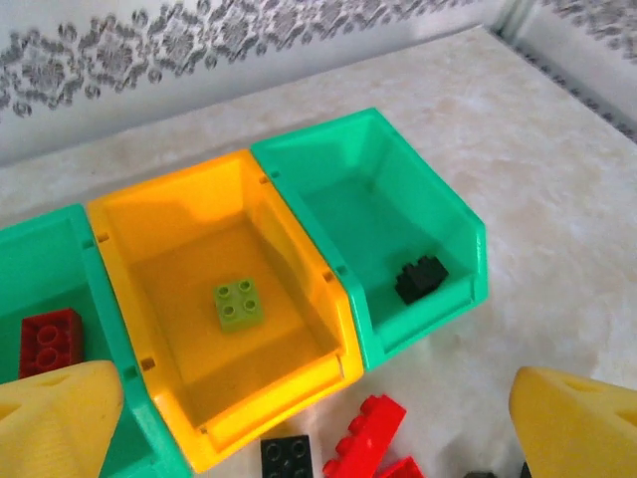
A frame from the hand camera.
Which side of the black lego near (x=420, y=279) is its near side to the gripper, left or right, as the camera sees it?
Left.

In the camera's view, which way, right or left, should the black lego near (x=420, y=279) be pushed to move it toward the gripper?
Left.

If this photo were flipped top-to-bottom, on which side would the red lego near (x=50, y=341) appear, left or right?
Left.

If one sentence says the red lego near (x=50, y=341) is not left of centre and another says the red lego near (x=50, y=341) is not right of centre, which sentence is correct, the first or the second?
The second.

